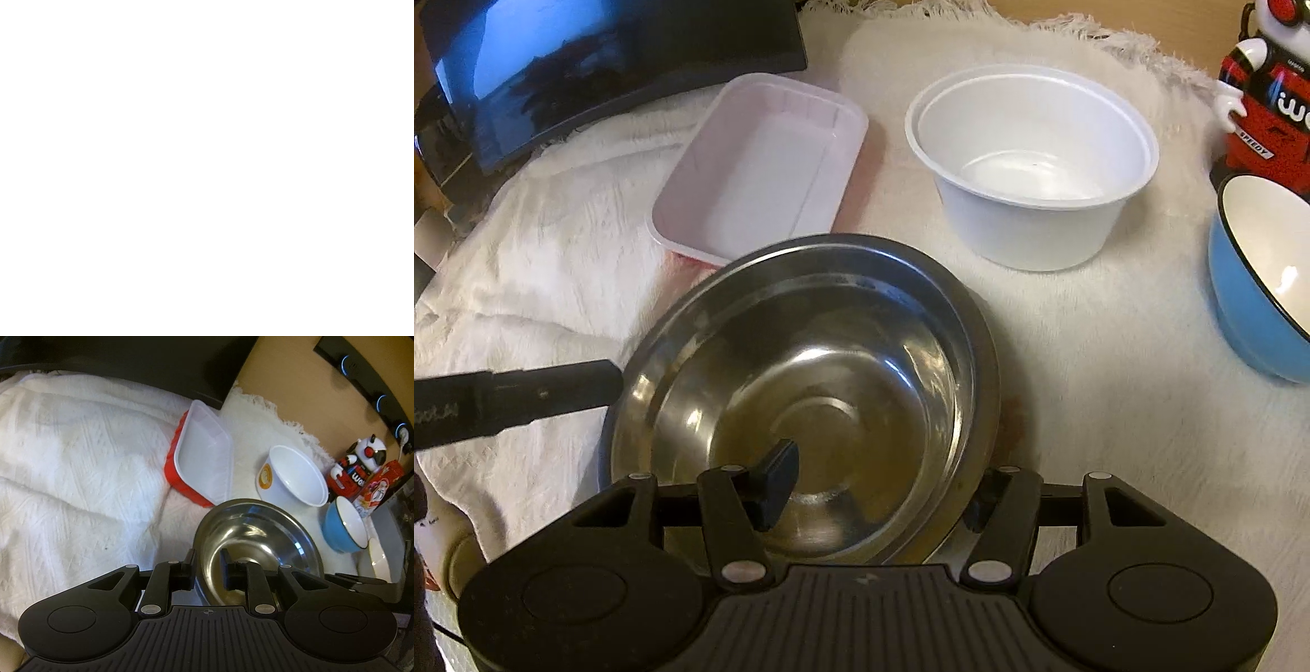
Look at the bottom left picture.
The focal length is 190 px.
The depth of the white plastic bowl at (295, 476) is 404 mm.
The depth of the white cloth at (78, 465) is 218 mm.
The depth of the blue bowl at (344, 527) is 312 mm.
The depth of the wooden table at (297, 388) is 373 mm.
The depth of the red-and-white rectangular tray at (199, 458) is 317 mm.
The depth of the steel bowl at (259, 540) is 218 mm.
